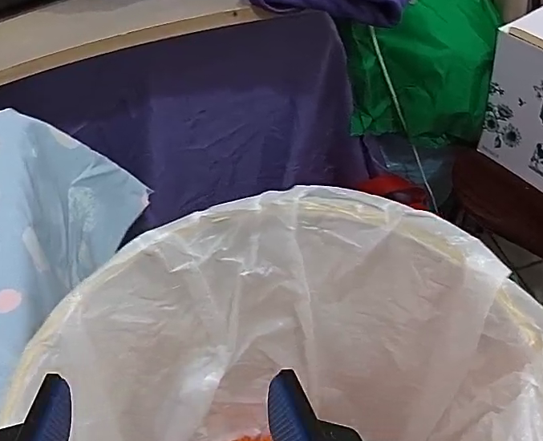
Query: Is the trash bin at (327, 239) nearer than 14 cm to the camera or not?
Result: Nope.
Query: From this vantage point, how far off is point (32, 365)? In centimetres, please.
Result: Approx. 20.1 cm.
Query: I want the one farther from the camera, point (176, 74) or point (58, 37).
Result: Point (176, 74).
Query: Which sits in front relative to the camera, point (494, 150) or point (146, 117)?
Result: Point (146, 117).
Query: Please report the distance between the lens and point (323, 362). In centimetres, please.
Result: Approx. 32.9 cm.
